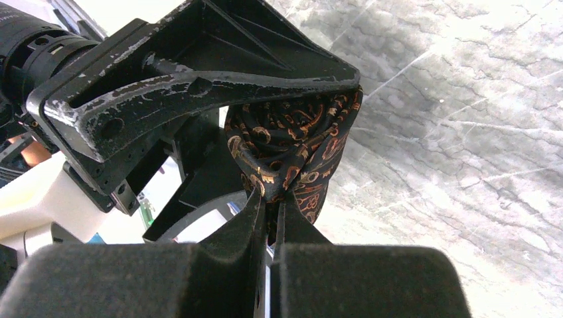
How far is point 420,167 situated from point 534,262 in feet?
0.255

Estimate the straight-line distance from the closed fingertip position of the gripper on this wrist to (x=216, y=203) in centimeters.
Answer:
5.5

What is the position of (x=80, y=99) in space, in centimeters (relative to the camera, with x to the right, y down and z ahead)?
(-6.3, -1.8, 8.7)

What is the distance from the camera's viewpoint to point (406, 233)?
0.699 ft

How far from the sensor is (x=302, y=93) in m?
0.131

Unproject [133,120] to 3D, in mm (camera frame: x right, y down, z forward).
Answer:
(-52, -13, 97)

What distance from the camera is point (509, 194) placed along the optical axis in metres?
0.151

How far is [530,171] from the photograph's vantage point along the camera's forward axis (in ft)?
0.457

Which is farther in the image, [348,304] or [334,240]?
[334,240]

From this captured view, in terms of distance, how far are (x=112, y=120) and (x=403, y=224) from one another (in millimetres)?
195

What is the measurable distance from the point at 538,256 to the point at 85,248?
20.7cm

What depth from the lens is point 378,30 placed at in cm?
15.9

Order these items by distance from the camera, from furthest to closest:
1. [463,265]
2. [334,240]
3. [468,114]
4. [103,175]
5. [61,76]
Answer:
1. [334,240]
2. [463,265]
3. [468,114]
4. [103,175]
5. [61,76]

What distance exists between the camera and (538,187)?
140 mm

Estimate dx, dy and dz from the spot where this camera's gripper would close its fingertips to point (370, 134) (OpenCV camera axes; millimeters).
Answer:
(62, -35, 45)

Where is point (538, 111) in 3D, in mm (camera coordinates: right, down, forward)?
(112, -20, 126)

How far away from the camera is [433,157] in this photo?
170 mm

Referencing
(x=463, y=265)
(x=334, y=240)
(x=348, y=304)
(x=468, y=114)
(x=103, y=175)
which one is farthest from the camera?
(x=334, y=240)

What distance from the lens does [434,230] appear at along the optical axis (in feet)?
0.640

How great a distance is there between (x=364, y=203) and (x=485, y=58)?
0.132 metres

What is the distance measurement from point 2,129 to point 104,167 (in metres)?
0.118

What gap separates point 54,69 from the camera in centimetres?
13.8

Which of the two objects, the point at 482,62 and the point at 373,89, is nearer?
the point at 482,62

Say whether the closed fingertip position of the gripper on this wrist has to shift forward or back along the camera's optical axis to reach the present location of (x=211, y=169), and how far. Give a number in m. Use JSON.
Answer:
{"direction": "forward", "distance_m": 0.055}

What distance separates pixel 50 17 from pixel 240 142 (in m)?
0.607

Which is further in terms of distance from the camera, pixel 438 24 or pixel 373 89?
pixel 373 89

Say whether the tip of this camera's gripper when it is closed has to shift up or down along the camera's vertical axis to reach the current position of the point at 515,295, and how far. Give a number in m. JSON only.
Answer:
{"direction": "down", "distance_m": 0.067}
